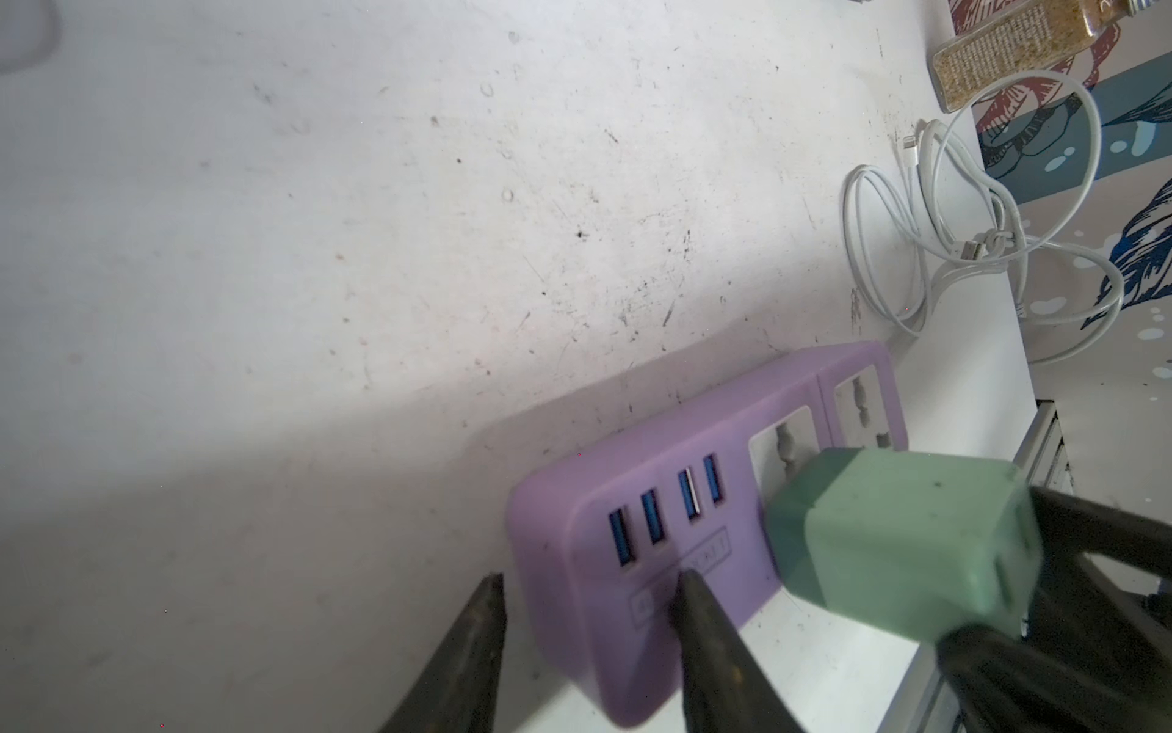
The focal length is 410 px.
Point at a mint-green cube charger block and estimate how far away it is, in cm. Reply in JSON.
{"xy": [905, 538], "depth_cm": 8.6}
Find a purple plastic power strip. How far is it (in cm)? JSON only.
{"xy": [600, 571], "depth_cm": 8.5}
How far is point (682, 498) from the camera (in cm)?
9.9
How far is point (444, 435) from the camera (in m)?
0.100
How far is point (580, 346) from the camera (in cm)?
12.4
